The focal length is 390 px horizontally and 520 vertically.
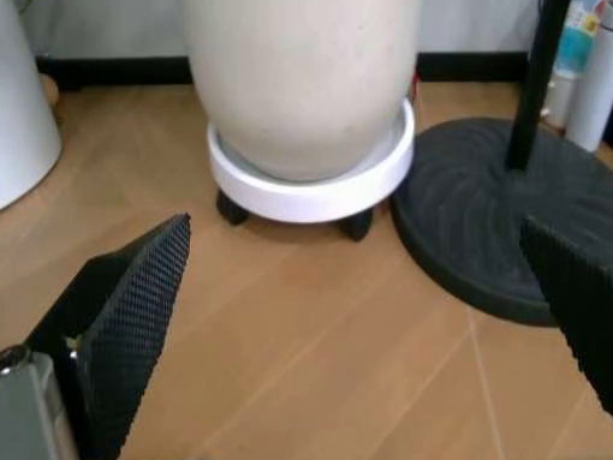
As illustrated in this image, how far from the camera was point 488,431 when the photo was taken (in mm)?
481

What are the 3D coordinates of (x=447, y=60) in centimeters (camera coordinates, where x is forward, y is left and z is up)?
(102.2, -37.6, 33.9)

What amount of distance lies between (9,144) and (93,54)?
1.372 ft

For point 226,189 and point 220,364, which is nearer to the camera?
point 220,364

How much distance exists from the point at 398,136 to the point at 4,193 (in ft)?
2.591

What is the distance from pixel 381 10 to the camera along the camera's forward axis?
50.3 centimetres

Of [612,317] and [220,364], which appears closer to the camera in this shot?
[612,317]

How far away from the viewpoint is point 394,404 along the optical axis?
51.0 centimetres

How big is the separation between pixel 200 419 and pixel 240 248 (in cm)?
25.1

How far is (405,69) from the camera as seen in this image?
0.584 metres

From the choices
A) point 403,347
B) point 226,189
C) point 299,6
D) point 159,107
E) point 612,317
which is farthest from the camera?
point 159,107

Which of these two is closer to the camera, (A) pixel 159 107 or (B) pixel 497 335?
(B) pixel 497 335

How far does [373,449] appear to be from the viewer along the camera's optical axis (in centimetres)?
47.8

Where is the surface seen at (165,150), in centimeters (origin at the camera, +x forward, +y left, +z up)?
(91.6, 33.2, 14.0)

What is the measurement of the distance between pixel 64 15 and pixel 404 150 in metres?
0.989

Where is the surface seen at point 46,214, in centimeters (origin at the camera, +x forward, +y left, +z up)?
(79.6, 53.1, 2.4)

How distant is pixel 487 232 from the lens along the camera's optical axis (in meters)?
0.618

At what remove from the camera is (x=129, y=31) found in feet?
3.557

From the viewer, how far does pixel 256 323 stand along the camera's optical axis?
1.970 ft

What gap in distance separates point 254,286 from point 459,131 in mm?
481

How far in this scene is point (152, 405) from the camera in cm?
52.9

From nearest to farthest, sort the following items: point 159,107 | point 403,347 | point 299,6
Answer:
point 299,6
point 403,347
point 159,107

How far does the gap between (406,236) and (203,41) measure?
1.305ft
